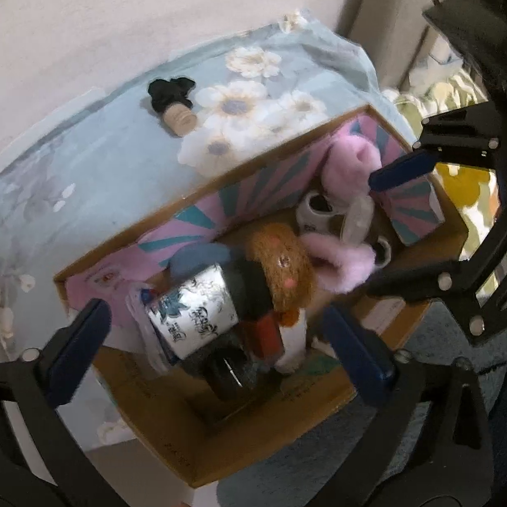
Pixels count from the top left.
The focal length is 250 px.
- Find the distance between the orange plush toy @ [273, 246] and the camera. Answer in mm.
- roughly 196 mm
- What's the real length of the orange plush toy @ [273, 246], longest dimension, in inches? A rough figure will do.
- roughly 3 in
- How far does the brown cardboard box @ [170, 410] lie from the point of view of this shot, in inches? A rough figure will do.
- roughly 7 in
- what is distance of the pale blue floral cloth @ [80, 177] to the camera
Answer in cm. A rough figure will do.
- roughly 29 cm
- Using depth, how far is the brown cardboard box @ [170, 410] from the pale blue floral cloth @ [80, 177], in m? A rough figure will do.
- roughly 0.29 m
